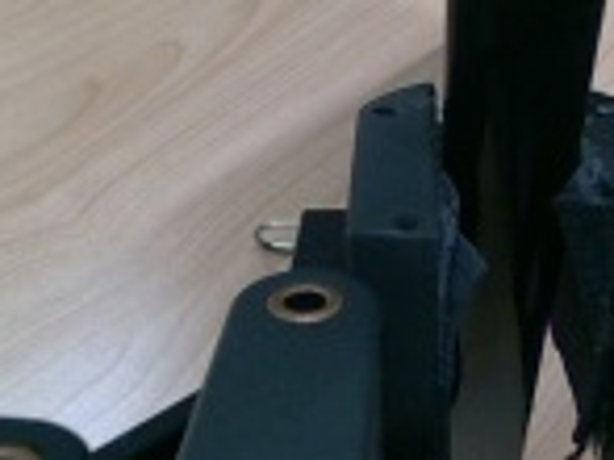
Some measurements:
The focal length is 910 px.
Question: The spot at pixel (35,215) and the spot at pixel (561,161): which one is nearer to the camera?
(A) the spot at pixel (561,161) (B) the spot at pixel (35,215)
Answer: (A) the spot at pixel (561,161)

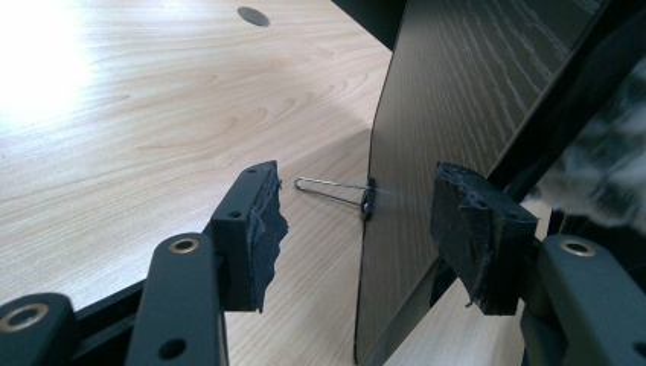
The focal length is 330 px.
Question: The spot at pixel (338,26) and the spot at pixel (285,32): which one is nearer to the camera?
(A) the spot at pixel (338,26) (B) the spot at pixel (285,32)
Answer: (B) the spot at pixel (285,32)

